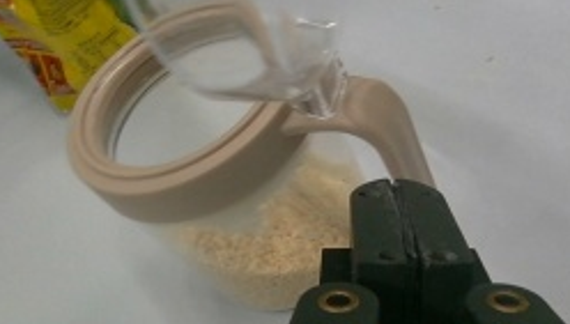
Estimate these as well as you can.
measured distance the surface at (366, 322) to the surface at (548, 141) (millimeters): 167
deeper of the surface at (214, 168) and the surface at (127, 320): surface at (127, 320)
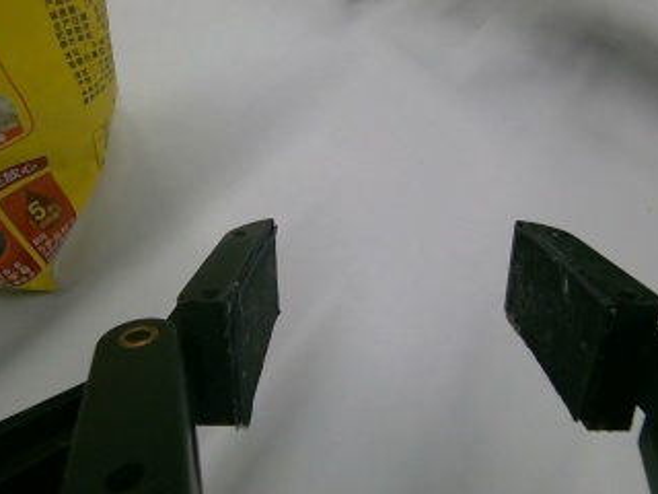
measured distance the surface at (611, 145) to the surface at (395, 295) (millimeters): 193
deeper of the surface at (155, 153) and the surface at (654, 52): surface at (654, 52)
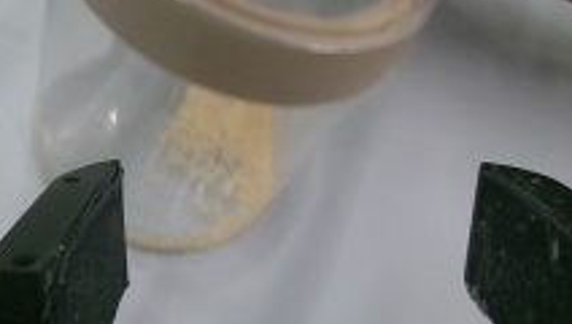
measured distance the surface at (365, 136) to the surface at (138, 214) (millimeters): 96
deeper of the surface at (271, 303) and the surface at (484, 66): surface at (484, 66)
